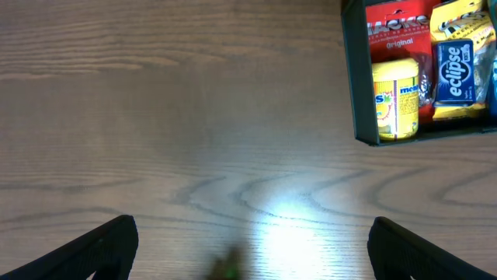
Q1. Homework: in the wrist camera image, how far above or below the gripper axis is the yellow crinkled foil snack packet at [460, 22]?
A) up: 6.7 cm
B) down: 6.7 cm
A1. A

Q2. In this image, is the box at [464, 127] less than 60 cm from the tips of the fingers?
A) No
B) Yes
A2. B

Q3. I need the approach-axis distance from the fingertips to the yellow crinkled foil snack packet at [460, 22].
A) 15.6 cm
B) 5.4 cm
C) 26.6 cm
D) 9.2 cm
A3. C

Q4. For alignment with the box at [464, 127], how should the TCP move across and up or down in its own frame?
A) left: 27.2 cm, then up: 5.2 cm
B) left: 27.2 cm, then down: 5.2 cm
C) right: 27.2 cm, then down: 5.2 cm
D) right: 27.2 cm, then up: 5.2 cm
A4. C

